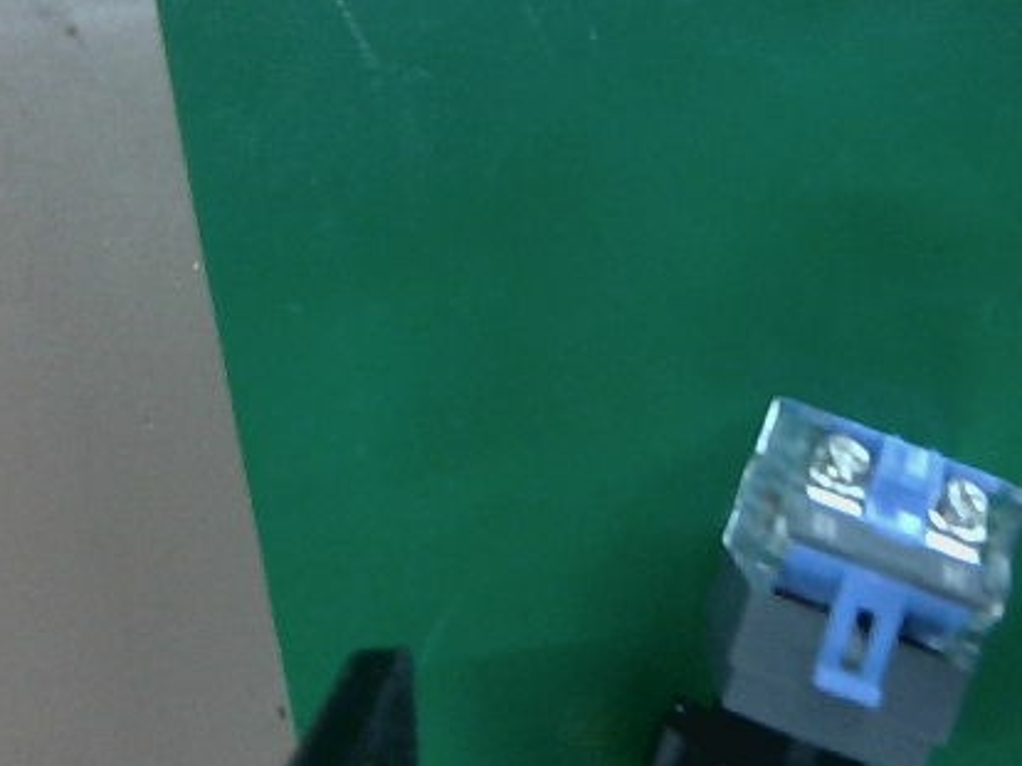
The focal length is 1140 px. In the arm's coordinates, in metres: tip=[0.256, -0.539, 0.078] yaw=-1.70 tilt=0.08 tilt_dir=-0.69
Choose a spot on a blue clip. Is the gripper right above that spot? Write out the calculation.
Blue clip: at (870, 594)
Spot straight below the gripper: (758, 678)
Gap right in the image ≈ 0.012 m
Gap up in the image ≈ 0.017 m
Image right, in the arm's axes = (cos(yaw), sin(yaw)) = (cos(-1.70), sin(-1.70)) = (-0.129, -0.992)
Image up, in the arm's axes = (-sin(yaw), cos(yaw)) = (0.992, -0.129)
Move = gap right * image right + gap up * image up = 0.012 * (-0.129, -0.992) + 0.017 * (0.992, -0.129) = (0.015, -0.014) m
Goal = tip + move = (0.256, -0.539) + (0.015, -0.014) = (0.271, -0.553) m
Length of the move = sqrt(0.015^2 + (-0.014)^2) = 0.021 m
Lined up (within 0.02 m)? 0.021 >= 0.02, so no
